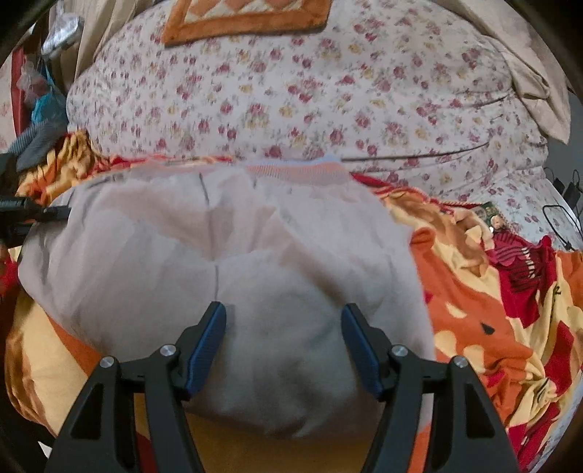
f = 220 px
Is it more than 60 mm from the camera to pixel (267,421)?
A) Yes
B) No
A
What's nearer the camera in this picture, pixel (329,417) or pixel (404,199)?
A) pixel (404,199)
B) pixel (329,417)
B
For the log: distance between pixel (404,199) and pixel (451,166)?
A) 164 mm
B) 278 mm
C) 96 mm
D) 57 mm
A
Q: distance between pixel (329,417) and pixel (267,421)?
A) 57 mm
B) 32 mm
B
